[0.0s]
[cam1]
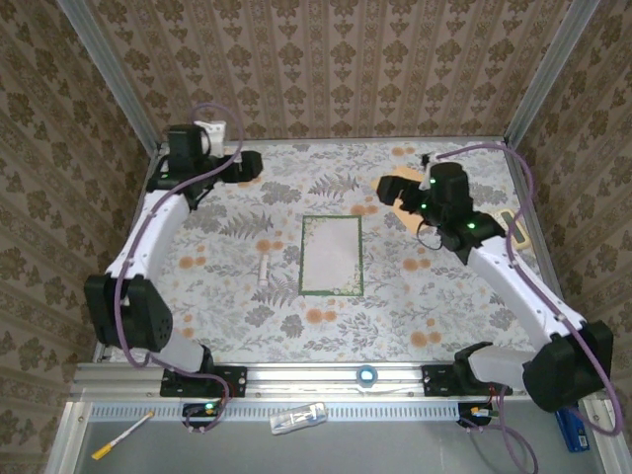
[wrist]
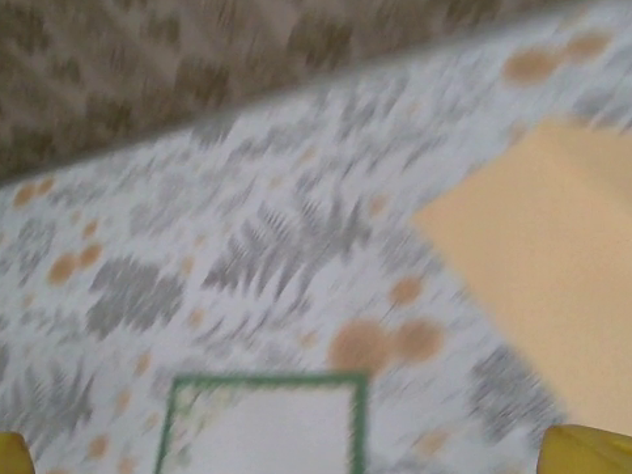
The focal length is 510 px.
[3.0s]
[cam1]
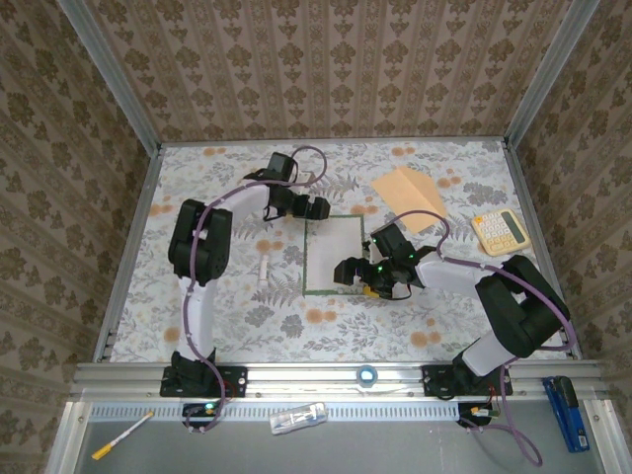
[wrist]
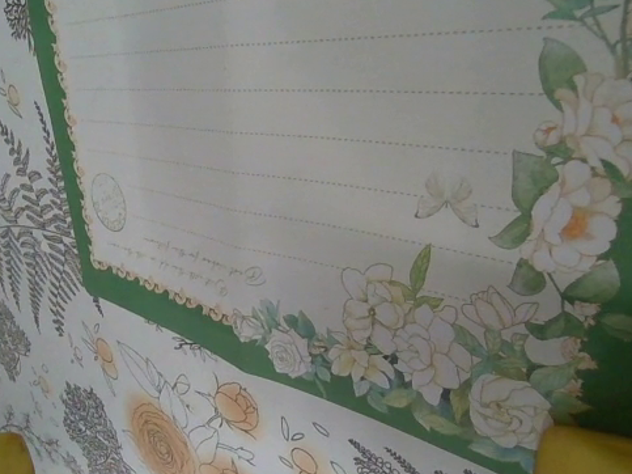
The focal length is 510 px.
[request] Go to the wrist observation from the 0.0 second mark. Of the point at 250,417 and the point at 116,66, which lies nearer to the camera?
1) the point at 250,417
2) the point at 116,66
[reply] 1) the point at 250,417
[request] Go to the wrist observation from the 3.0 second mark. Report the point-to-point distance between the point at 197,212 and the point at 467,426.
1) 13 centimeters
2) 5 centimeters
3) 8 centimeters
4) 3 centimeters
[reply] 3) 8 centimeters
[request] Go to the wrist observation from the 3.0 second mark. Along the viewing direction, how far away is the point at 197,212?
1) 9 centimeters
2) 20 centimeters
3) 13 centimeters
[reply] 3) 13 centimeters
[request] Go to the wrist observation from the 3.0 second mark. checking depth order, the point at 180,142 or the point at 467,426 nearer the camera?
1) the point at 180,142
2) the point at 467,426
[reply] 2) the point at 467,426
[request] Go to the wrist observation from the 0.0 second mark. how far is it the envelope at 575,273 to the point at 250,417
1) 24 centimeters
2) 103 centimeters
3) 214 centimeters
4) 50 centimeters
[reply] 1) 24 centimeters
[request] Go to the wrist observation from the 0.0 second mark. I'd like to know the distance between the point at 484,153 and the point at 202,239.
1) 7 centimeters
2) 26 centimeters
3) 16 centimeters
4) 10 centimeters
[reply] 2) 26 centimeters
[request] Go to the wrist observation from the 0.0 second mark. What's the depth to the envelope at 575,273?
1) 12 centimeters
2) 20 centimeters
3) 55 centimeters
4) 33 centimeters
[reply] 4) 33 centimeters
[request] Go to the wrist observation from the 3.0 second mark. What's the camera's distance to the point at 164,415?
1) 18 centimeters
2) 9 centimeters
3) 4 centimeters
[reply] 1) 18 centimeters
